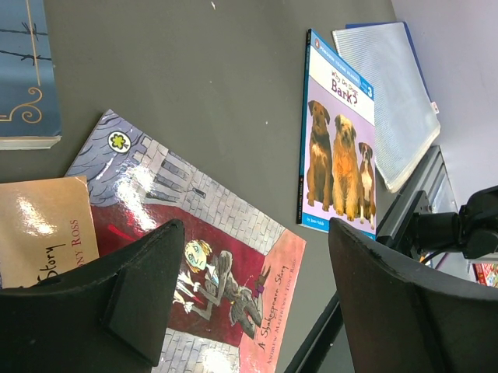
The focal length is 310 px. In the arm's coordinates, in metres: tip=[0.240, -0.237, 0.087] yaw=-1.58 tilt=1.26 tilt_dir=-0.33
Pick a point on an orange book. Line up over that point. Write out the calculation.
Orange book: pixel (47, 232)
Where the gripper would land: (180, 236)
Gap right in the image ≈ -0.076 m
Gap up in the image ≈ -0.005 m
Image right, in the arm's axes = (cos(yaw), sin(yaw)) = (cos(-1.58), sin(-1.58)) = (-0.009, -1.000)
Image up, in the arm's axes = (-sin(yaw), cos(yaw)) = (1.000, -0.009)
Move = gap right * image right + gap up * image up = -0.076 * (-0.009, -1.000) + (-0.005) * (1.000, -0.009) = (-0.004, 0.076) m
Goal = tip + move = (0.240, -0.237) + (-0.004, 0.076) = (0.236, -0.161) m
Length of the move = sqrt((-0.004)^2 + 0.076^2) = 0.076 m
Lined up before moving (within 0.02 m)? 0.076 >= 0.02, so no
